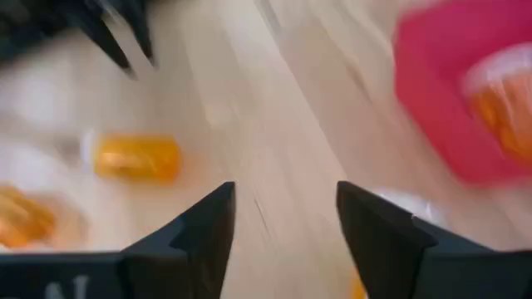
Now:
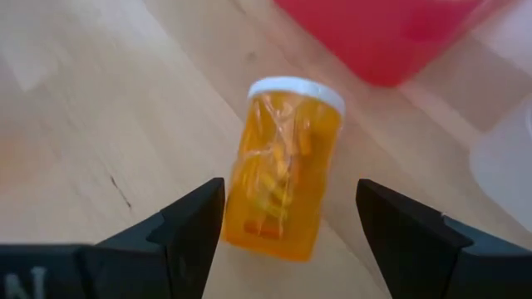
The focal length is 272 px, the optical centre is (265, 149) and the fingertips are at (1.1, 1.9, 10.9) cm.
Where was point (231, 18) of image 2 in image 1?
[361, 106]
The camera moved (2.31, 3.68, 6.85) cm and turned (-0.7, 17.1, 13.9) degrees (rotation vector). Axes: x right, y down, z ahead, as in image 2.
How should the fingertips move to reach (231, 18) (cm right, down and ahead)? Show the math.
Same point in image 1: (361, 106)
Lens distortion: small
With the camera's turn undone = (361, 106) rotated by (0.7, -17.1, -13.9) degrees = (264, 94)
Disparity in y = 94 − 18 = 76 px
Pixels from centre = 94 − 149 = -55 px
Depth = (focal length × move down − pixels from centre × move ahead) / disparity = (272 × 3.68 − (-55) × 6.85) / 76 = (1000.96 − (-376.75)) / 76 = 1377.71 / 76 = 18.1 cm
Right of the camera = (x − centre x) × depth / focal length = (231 − 265) × 18.1 / 272 = -2.3 cm
Down from the camera = (y − centre y) × depth / focal length = (18 − 149) × 18.1 / 272 = -8.7 cm
Offset = (right, down, depth) − fingertips = (-2.3, -8.7, 18.1) − (1.1, 1.9, 10.9) = (-3.4, -10.6, 7.2) cm
Would closing now pinch that exact spot? no
